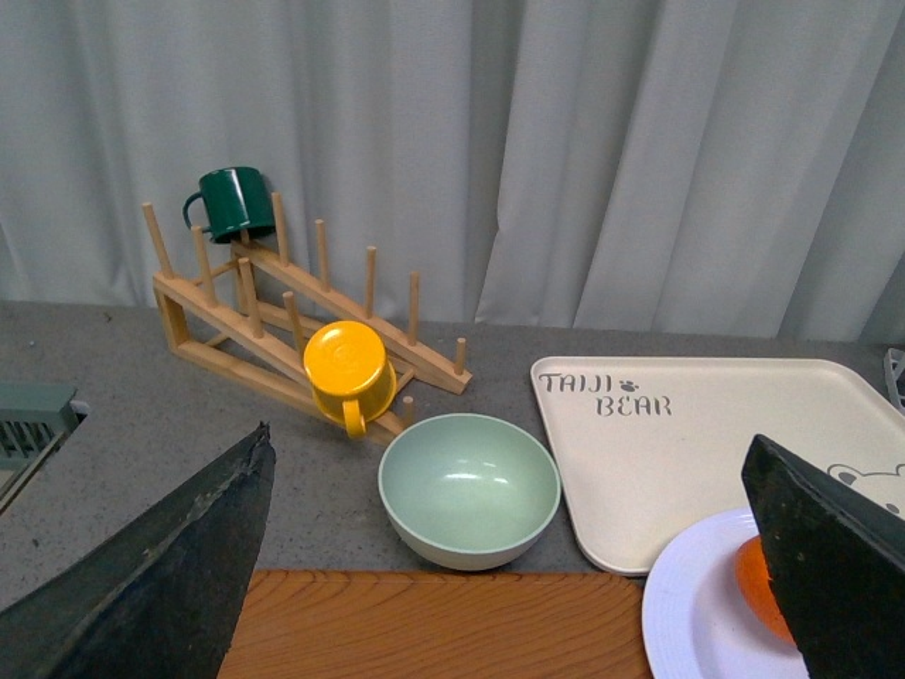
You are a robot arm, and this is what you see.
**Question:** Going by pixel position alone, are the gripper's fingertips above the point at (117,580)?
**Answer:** Yes.

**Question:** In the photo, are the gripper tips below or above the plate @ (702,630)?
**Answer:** Above.

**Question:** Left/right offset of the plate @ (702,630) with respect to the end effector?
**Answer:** Right: 0.153 metres.

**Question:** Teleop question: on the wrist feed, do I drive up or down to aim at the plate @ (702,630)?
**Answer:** Down.

